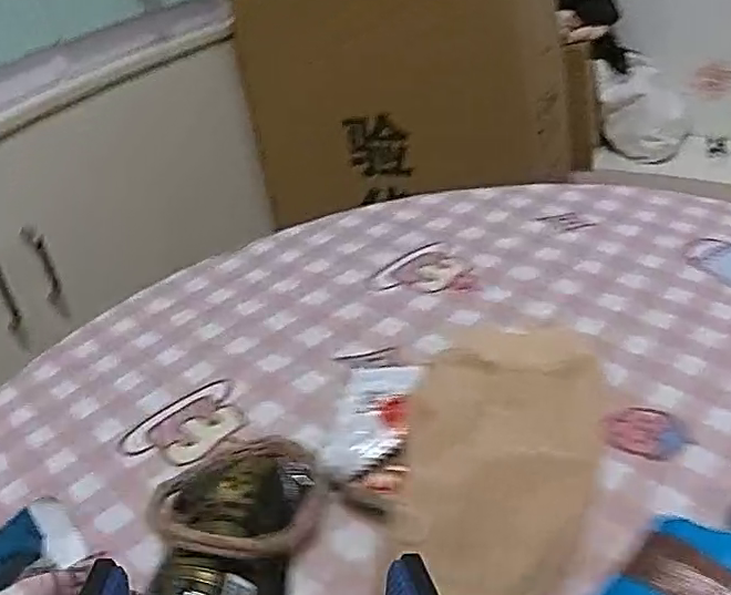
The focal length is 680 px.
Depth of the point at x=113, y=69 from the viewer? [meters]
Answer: 0.861 meters.
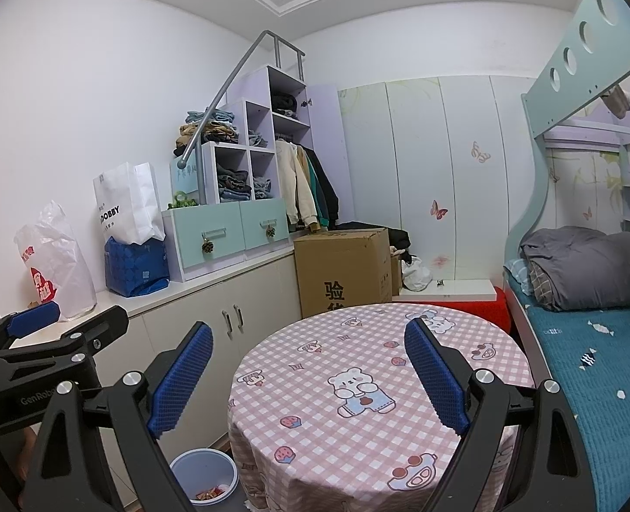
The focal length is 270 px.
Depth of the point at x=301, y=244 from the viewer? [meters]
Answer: 1.416 meters.
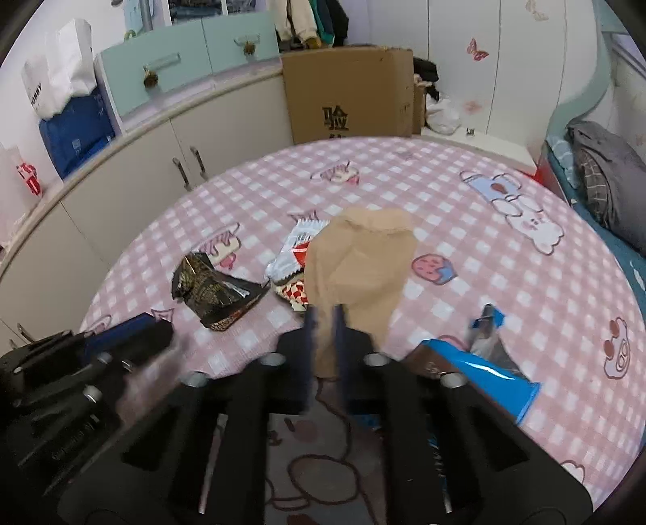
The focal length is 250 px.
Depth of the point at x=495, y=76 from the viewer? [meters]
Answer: 0.853 meters.
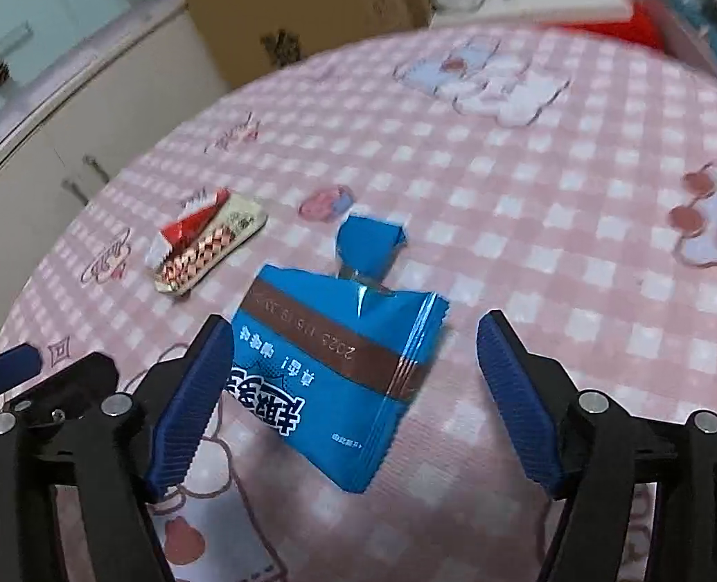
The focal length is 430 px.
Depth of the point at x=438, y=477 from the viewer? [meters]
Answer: 0.128 meters.
